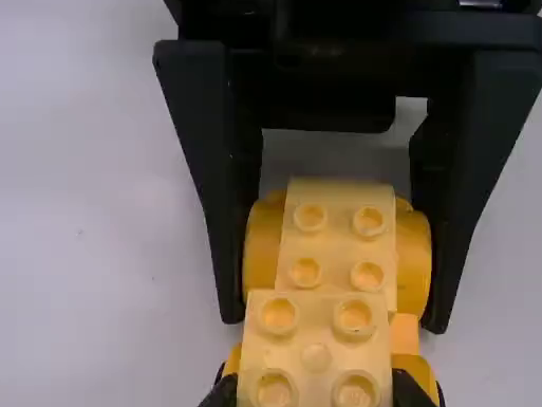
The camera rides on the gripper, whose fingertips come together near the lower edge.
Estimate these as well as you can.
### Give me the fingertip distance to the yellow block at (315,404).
Approx. 12 mm

